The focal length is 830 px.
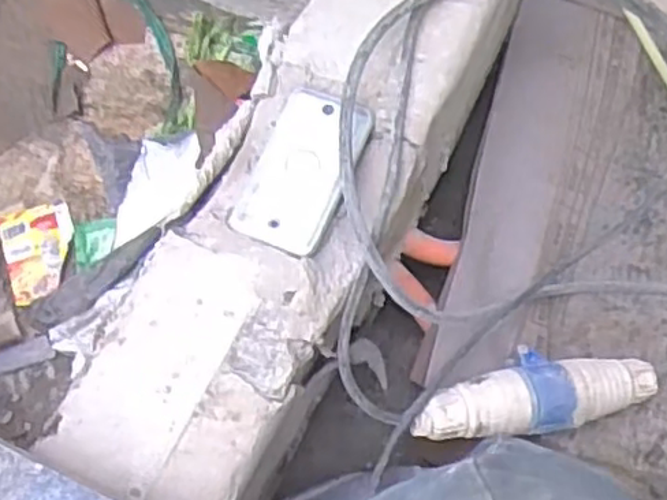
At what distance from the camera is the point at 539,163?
690 mm

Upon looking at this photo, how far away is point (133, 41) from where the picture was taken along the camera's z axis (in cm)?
82.3

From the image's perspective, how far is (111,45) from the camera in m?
0.82

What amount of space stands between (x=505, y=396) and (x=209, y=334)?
0.756ft

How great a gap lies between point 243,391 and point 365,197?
145mm

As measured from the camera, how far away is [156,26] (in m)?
0.82

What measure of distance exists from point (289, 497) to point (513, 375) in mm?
190

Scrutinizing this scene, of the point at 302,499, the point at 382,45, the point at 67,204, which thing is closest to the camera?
the point at 382,45

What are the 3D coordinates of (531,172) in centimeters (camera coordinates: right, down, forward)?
(16.6, -6.5, 68.7)

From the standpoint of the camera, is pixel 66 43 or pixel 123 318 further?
pixel 66 43

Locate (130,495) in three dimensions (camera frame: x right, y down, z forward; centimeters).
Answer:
(-11.2, 13.5, 46.1)

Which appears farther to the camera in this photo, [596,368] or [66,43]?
[66,43]

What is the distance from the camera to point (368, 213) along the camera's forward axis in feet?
1.74

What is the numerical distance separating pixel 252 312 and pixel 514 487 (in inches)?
8.71

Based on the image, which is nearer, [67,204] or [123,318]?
[123,318]

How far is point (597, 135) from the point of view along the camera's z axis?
2.368ft

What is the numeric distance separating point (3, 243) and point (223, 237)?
328mm

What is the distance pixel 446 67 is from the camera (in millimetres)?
550

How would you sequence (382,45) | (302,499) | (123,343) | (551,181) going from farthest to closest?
(551,181) → (302,499) → (382,45) → (123,343)

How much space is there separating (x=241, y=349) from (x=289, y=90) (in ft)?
0.57

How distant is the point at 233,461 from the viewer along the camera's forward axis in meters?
0.47

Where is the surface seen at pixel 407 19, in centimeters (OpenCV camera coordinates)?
(5.0, -15.5, 55.5)

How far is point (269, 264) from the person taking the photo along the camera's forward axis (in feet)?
1.66
